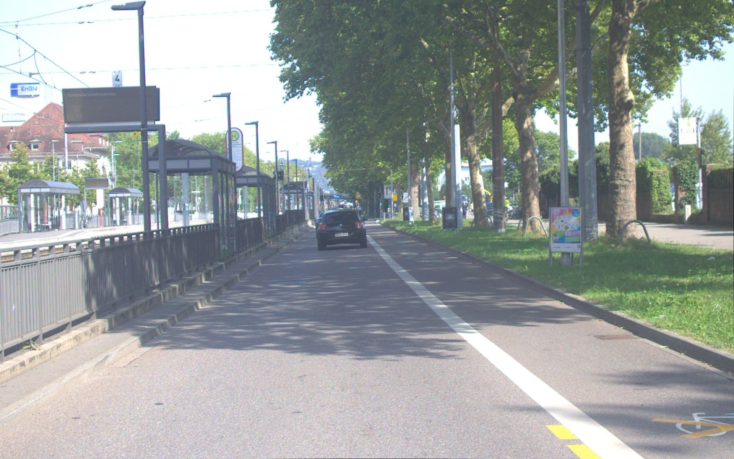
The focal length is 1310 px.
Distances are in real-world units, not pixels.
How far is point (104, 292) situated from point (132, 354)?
1.97 meters

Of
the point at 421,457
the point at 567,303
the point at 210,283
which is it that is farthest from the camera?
the point at 210,283

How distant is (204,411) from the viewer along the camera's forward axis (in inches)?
389

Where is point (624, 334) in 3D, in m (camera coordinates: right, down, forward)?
(2.98, 1.26, 15.03)

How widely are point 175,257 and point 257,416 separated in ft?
39.8

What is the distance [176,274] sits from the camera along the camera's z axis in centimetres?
2157

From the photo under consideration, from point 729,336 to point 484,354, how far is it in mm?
2481

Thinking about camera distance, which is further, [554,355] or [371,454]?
[554,355]

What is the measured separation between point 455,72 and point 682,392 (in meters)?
47.2

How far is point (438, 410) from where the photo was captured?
10.0 meters

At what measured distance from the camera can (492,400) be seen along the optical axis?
1046cm

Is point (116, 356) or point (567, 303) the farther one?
point (567, 303)

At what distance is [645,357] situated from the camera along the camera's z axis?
1308 cm

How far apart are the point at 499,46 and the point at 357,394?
36.1 metres

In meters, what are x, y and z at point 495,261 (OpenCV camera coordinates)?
(2.98, 0.82, 29.88)

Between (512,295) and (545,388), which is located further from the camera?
(512,295)

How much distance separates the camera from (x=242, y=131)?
135 ft

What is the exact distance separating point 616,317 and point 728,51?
34.6m

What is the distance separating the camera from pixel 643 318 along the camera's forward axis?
51.5 ft

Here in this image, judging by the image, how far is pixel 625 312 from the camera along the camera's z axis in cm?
1647

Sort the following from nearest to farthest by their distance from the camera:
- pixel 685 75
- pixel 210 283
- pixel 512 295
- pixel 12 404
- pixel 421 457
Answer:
pixel 421 457 → pixel 12 404 → pixel 512 295 → pixel 210 283 → pixel 685 75

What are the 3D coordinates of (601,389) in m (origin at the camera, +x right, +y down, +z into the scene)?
(1.97, 1.36, 10.92)

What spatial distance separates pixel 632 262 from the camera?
2737 centimetres
